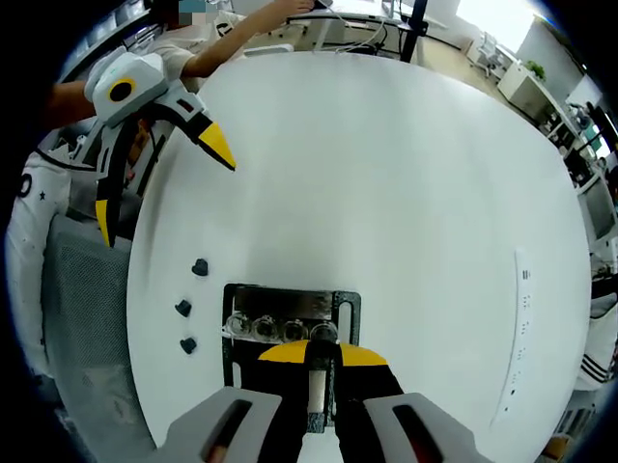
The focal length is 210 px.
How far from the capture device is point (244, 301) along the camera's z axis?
0.502 feet

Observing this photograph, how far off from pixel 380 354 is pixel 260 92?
42.6cm

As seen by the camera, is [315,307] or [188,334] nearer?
[315,307]

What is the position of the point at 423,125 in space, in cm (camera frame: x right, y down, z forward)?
(16.6, -19.0, 25.4)

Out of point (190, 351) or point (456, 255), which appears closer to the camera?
point (190, 351)

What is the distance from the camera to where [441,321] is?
0.188 m

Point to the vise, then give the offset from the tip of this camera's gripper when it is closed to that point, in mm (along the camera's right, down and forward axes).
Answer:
(280, 301), offset (-34, -18, 28)

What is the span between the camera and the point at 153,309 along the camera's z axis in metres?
0.191

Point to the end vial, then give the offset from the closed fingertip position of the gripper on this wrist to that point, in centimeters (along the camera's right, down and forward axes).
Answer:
(323, 333), offset (-0.1, 0.2, 1.2)

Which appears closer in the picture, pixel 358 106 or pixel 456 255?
pixel 456 255

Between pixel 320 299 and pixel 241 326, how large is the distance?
0.066 m

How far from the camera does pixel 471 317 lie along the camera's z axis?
7.38 inches

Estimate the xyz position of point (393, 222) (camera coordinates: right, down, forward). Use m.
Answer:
(0.083, -0.025, 0.215)

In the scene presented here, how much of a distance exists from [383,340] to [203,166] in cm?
31.1

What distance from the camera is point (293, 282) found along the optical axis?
0.659 feet

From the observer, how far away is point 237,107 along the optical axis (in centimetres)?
26.5

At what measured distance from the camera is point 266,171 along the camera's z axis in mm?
232

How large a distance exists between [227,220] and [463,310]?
296 mm

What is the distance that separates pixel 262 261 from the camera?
0.675 ft
